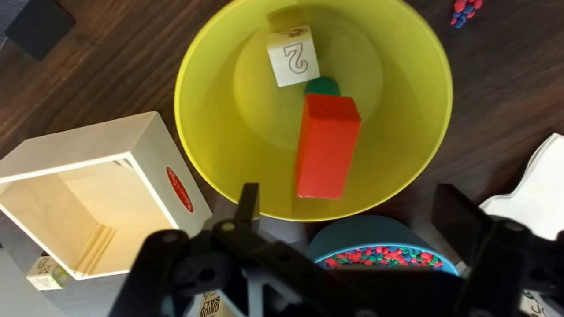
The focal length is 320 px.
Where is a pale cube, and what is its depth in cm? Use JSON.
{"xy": [294, 59], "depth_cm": 20.8}
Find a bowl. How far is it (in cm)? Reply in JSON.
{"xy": [410, 132], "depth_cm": 23.6}
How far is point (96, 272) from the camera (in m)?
0.318
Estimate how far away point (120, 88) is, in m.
0.265
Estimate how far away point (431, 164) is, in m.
0.311
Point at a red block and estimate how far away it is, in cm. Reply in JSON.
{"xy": [328, 154], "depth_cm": 18.8}
